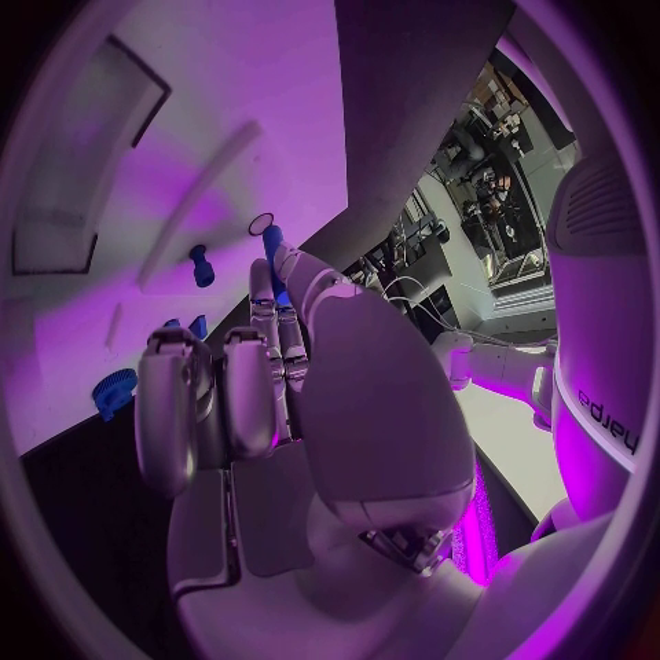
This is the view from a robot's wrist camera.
Compare the depth of the point at (311,248) and the point at (414,244). Which is farther? Answer in a sentence. -> Between the point at (311,248) and the point at (414,244), the greater distance from the camera belongs to the point at (414,244).
Range to the point at (217,260)? Roughly is fine. Answer in a sentence. -> The point at (217,260) is at a depth of 0.13 m.
Estimate the distance that separates the point at (282,187) and the point at (311,248). Roughly is fine. Answer in a sentence. -> A string stretched from the point at (282,187) to the point at (311,248) would measure 0.15 m.
